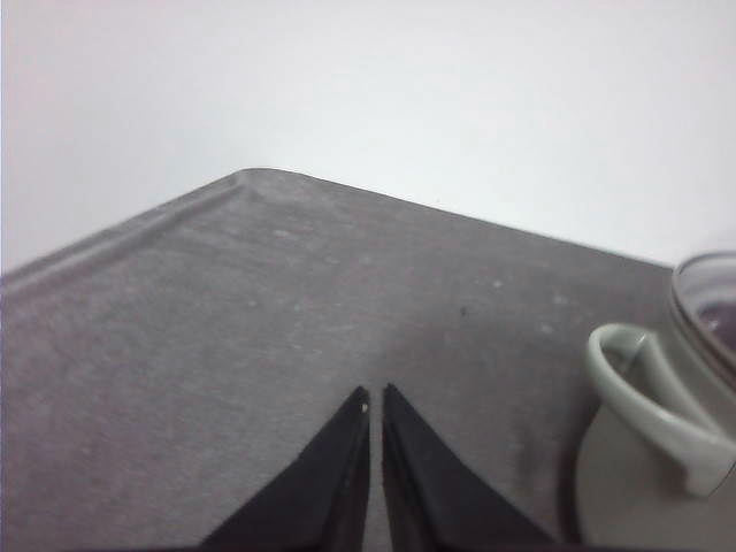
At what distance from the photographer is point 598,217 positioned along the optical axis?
0.72 meters

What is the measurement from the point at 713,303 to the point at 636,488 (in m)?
0.12

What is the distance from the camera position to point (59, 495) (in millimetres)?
254

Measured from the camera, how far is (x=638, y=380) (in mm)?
232

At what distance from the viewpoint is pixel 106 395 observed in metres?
0.32

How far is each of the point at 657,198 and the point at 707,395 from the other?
1.885ft

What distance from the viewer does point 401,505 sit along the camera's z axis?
0.301ft

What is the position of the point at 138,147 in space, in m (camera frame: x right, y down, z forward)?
(-0.370, -0.194, 0.797)

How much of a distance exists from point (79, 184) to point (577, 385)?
0.74 meters

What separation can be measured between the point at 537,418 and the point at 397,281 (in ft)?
0.68

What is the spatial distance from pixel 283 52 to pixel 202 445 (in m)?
0.59

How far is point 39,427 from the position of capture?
0.29 metres

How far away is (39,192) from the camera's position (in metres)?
0.78

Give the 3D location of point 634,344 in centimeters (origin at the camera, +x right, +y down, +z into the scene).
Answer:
(11.6, 3.2, 24.2)

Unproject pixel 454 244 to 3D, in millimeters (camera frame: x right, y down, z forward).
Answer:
(90, -39, 652)

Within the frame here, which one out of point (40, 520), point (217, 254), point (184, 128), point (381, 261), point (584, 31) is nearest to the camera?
point (40, 520)

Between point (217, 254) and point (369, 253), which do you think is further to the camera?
point (369, 253)

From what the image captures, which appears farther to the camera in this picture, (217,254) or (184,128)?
(184,128)

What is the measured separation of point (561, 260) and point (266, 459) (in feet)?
1.61

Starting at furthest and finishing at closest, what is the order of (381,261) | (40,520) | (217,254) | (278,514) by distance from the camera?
(381,261)
(217,254)
(40,520)
(278,514)

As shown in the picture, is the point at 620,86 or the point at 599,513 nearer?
the point at 599,513

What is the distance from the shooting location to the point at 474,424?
0.36 metres

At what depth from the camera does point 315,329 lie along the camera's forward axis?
0.42 meters
